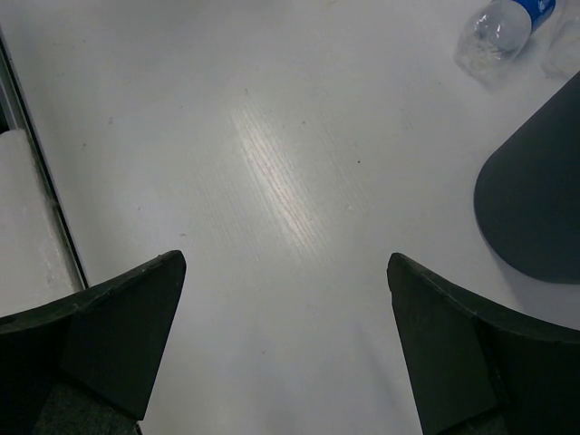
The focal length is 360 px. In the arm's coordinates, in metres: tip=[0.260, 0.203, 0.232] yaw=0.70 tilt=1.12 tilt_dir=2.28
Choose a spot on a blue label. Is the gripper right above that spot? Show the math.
Blue label: at (538, 15)
Going straight down, the gripper lands at: (298, 286)
Error right in the image ≈ 0.246 m
Error up in the image ≈ 0.267 m
Image right, in the arm's axes = (cos(yaw), sin(yaw)) = (cos(0.70), sin(0.70)) = (0.765, 0.644)
Image up, in the arm's axes = (-sin(yaw), cos(yaw)) = (-0.644, 0.765)
Move = error right × image right + error up × image up = 0.246 × (0.765, 0.644) + 0.267 × (-0.644, 0.765) = (0.016, 0.363) m
Goal = tip + move = (0.260, 0.203) + (0.016, 0.363) = (0.276, 0.566) m
Distance to move = √(0.016² + 0.363²) = 0.363 m
Lined up (within 0.02 m)? 0.363 ≥ 0.02, so no
